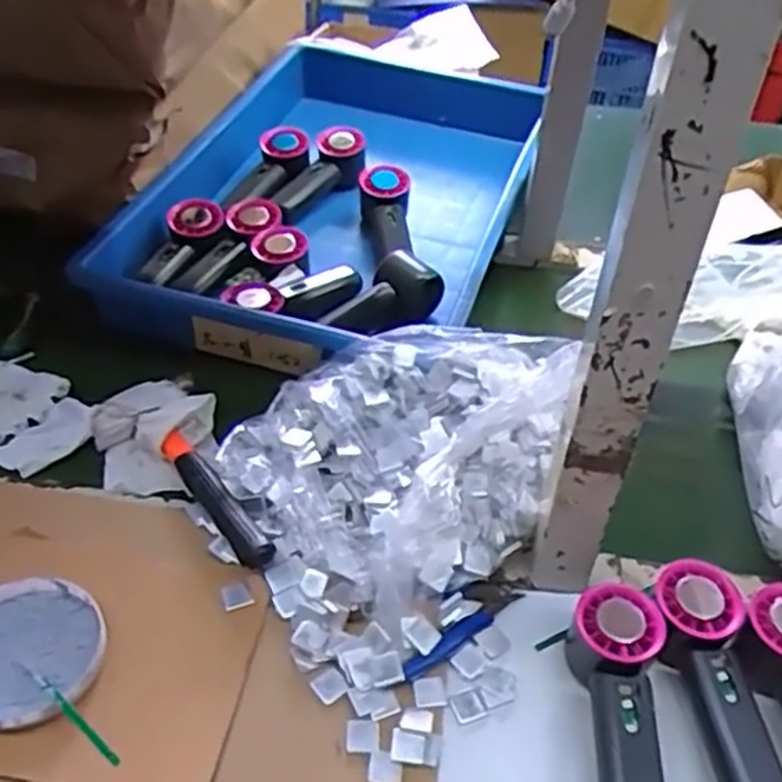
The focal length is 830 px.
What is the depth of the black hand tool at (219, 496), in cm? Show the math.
Opposite edges: (164, 438), (265, 565)
Actual size across the view: about 12.5 cm
Size in the image = sqrt((265 - 164)^2 + (565 - 438)^2) = 162 px
Distance from the camera = focal length * actual size / size in the image = 830 * 12.5 / 162 = 64.0 cm
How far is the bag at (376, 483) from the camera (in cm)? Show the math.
Opposite edges: (215, 461), (550, 461)
Actual size across the view: about 26.0 cm
Size in the image = 550 - 215 = 335 px
Distance from the camera = focal length * actual size / size in the image = 830 * 26.0 / 335 = 64.4 cm
